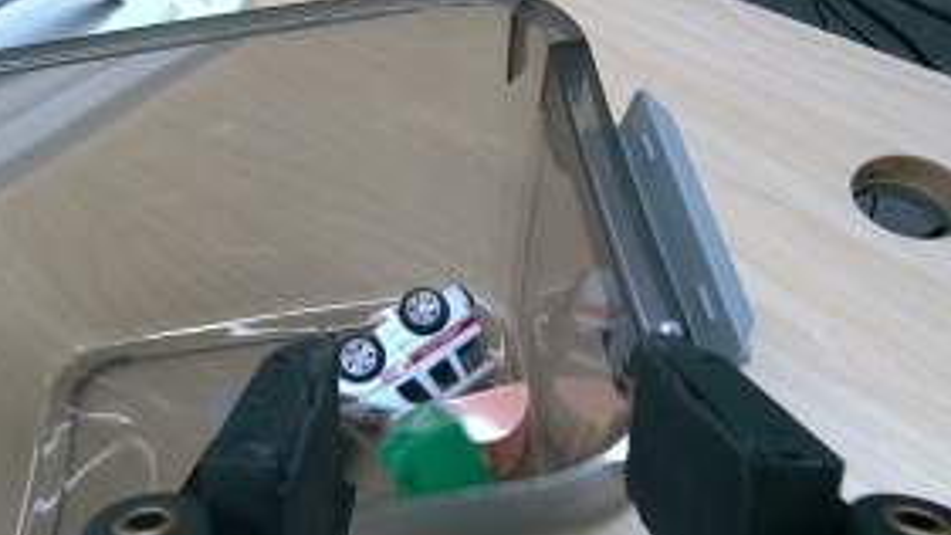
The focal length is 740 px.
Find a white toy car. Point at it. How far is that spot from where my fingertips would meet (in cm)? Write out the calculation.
Where the fingertips would meet: pixel (483, 388), depth ~ 11.2 cm
White toy car: pixel (407, 364), depth ~ 24.9 cm
Forward = object depth - fingertip depth = 24.9 - 11.2 = 13.7 cm
Right of the fingertips ~ -1.5 cm
Down from the fingertips ~ 0.0 cm
Straight-line distance = sqrt(forward**2 + right**2 + down**2) = sqrt(13.7**2 + (-1.5)**2 + 0.0**2) = 13.8 cm
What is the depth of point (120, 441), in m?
0.292
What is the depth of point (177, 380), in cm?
30.4
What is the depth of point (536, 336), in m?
0.256
